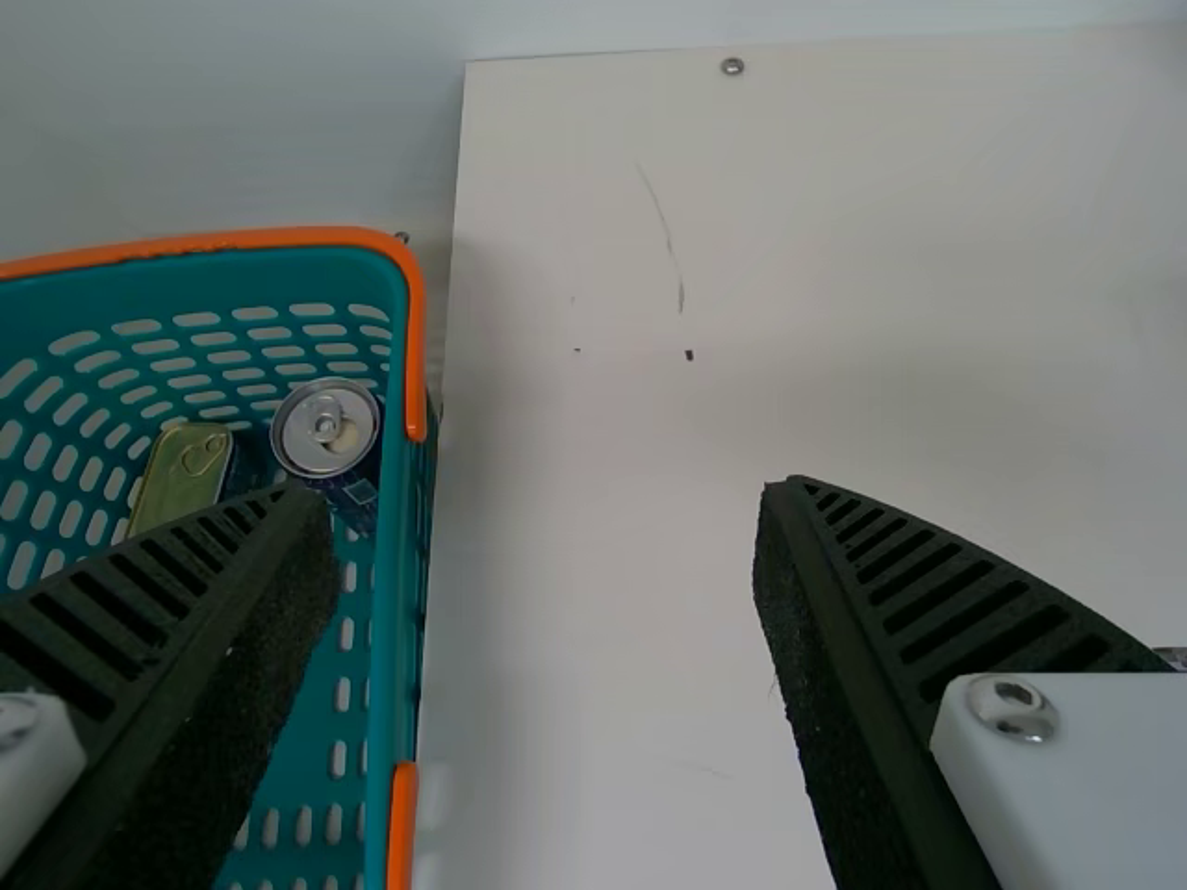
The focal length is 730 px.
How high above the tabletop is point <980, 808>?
Roughly 26.0 centimeters.
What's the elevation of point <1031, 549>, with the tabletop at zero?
Roughly 0.0 centimeters.
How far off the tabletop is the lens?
Roughly 33.1 centimeters.
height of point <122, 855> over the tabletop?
Roughly 26.1 centimeters.
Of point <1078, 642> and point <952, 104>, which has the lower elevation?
Point <952, 104>.
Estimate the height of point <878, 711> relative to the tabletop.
Roughly 24.9 centimeters.
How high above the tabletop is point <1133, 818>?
Roughly 26.4 centimeters.
